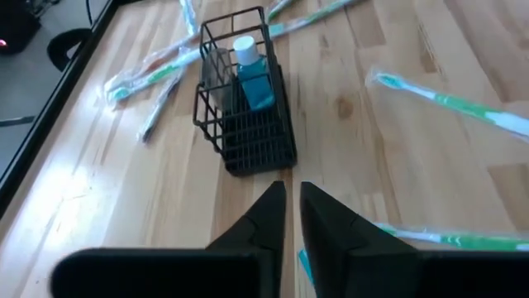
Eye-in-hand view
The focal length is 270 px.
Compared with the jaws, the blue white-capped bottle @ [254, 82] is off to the left.
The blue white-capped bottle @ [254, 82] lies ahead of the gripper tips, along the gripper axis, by 20.9 cm.
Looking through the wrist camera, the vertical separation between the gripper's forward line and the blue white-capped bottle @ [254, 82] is 2.6 cm up.
